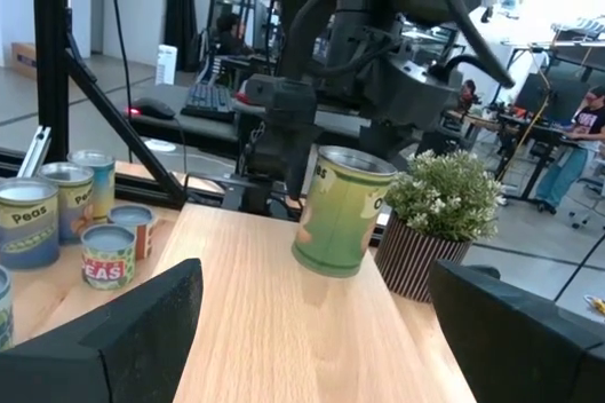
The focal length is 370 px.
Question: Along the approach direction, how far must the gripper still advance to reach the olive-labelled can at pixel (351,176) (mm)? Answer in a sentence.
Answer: Ignoring sideways offset, the olive-labelled can at pixel (351,176) is ahead of the fingertips along the gripper's axis by 192 millimeters.

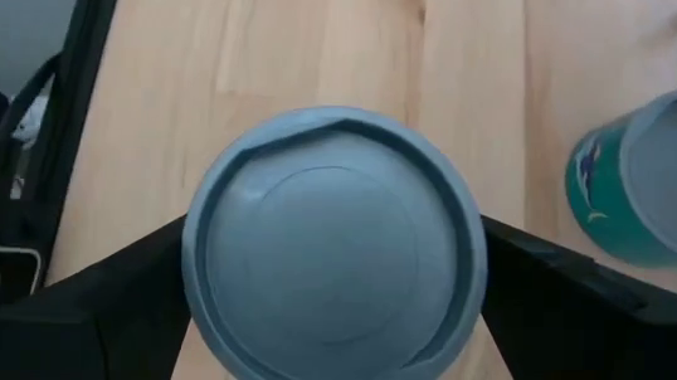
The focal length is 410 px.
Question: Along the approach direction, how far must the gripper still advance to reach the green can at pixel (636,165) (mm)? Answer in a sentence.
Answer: Ignoring sideways offset, the green can at pixel (636,165) is ahead of the fingertips along the gripper's axis by 40 millimeters.

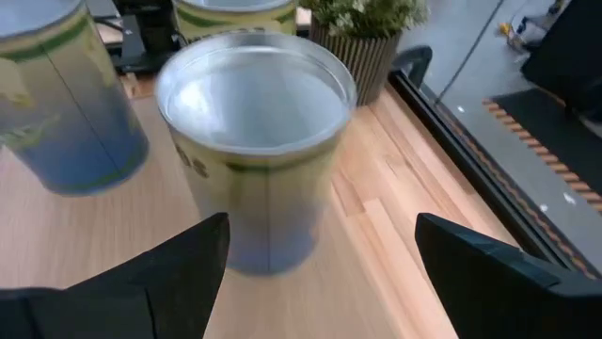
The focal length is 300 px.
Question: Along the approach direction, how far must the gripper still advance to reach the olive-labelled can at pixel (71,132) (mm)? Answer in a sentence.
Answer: Ignoring sideways offset, the olive-labelled can at pixel (71,132) is ahead of the fingertips along the gripper's axis by 55 millimeters.

